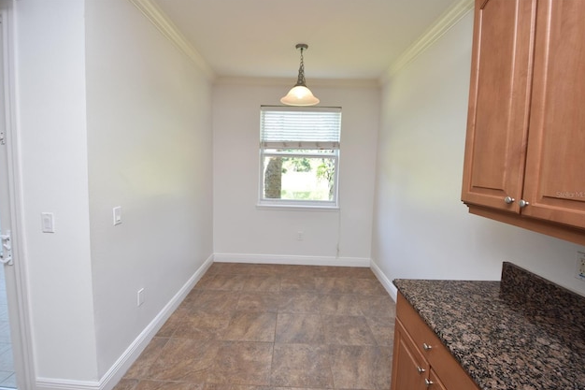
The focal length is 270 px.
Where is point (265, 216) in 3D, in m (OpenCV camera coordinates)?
(-0.40, 0.32, 4.09)

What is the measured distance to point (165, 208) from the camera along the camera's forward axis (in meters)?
2.48

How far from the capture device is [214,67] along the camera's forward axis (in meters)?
3.43

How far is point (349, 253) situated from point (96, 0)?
380cm

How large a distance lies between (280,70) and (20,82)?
2556 millimetres

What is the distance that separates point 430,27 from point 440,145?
1025mm

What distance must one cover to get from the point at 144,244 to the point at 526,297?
2.46 metres

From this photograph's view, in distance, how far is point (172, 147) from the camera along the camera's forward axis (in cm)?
258

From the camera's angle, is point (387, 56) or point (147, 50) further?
point (387, 56)

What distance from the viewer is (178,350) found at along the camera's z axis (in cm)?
217

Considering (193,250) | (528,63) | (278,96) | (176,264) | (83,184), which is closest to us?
(528,63)

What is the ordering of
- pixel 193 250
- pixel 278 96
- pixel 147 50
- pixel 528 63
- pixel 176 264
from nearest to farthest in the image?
1. pixel 528 63
2. pixel 147 50
3. pixel 176 264
4. pixel 193 250
5. pixel 278 96

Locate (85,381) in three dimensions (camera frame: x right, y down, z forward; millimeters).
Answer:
(-1270, 1141, 1661)

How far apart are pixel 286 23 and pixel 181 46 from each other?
109 centimetres

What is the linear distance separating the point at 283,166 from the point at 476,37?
2.92 meters

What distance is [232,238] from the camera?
4.13 metres

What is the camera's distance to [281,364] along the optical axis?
6.73ft

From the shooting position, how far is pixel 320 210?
4050 mm

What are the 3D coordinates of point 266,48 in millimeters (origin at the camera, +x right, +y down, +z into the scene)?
(-264, -1501, 2777)

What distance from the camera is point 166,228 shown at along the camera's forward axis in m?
2.51

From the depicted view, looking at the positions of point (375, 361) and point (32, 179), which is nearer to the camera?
point (32, 179)

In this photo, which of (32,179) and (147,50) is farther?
(147,50)

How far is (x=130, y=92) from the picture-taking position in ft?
6.22
